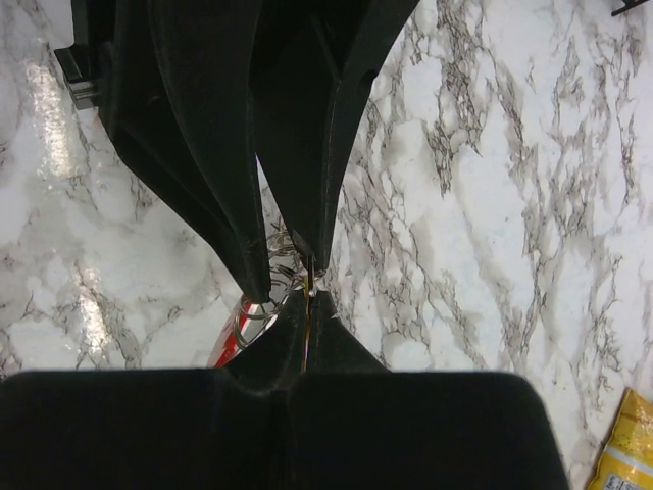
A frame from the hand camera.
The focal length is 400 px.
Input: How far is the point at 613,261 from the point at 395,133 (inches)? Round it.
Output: 13 inches.
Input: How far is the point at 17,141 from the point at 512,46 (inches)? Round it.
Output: 17 inches.
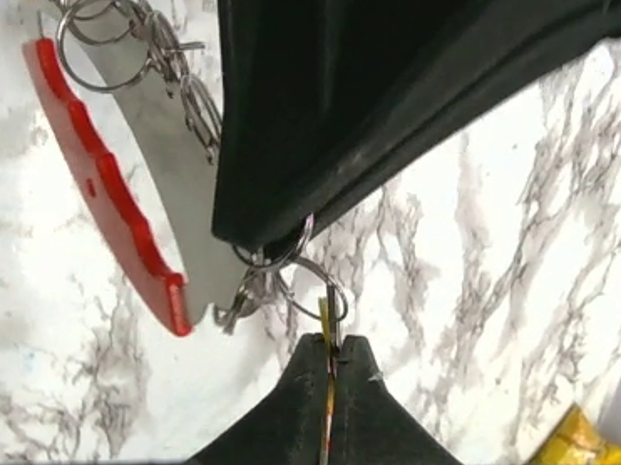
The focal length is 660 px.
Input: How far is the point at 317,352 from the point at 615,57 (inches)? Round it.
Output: 17 inches.
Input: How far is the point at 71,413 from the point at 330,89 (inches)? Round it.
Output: 13 inches.
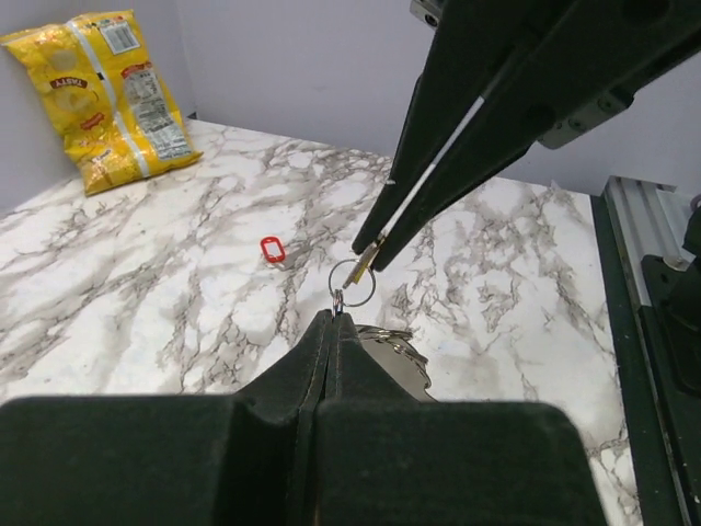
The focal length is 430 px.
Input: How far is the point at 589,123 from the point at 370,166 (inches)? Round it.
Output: 21 inches.
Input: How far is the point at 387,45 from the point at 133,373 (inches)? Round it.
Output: 22 inches.
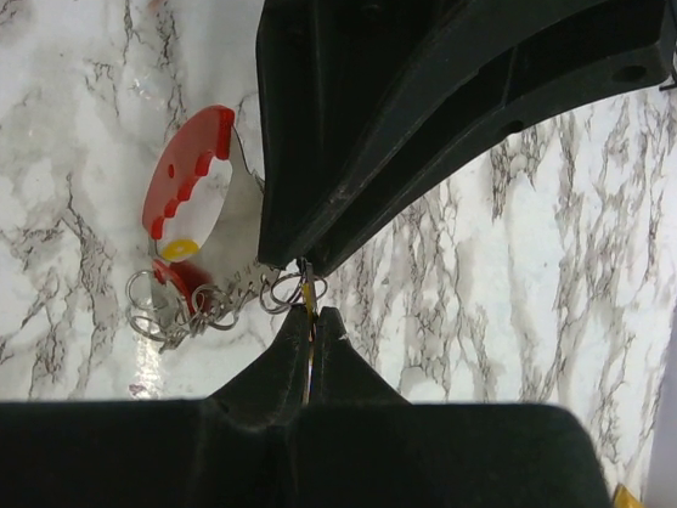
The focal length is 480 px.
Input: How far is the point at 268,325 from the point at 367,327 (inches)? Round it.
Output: 3 inches.
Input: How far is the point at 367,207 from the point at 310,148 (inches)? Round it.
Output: 1 inch.
